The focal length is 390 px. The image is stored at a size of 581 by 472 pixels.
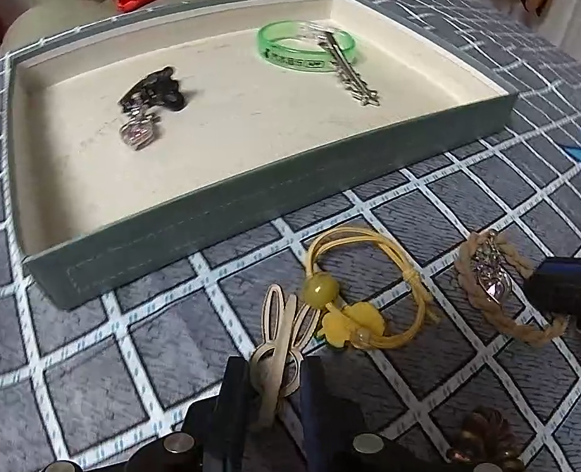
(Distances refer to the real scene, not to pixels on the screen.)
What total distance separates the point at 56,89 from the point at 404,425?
0.298 m

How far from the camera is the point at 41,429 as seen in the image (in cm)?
10.5

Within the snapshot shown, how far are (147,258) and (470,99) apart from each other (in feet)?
0.806

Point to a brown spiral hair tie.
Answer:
[486,436]

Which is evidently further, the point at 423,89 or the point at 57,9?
the point at 57,9

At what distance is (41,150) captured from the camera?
18.8 centimetres

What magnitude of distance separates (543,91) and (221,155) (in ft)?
1.103

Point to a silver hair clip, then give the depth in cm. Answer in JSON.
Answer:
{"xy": [350, 76], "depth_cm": 23.8}

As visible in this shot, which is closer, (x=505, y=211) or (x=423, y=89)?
(x=505, y=211)

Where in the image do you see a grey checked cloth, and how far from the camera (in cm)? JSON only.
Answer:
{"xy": [81, 372], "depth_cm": 12.1}

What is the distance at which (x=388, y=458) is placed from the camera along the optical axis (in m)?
0.068

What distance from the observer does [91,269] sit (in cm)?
12.6

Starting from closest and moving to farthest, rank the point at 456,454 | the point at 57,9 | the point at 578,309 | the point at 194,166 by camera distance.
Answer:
the point at 456,454 → the point at 578,309 → the point at 194,166 → the point at 57,9

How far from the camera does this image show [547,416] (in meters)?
0.120

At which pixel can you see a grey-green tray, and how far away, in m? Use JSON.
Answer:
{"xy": [208, 208], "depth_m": 0.141}

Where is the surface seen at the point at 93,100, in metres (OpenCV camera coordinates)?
(-0.128, -0.092, 0.223)

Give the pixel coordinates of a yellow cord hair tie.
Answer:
[366,290]

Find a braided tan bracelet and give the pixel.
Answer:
(511,316)

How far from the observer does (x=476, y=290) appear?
153 mm

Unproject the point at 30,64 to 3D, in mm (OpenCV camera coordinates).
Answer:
(-187, -131, 220)

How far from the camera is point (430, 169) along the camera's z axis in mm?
205

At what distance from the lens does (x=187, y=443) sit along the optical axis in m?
0.073

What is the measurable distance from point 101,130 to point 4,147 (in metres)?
0.073
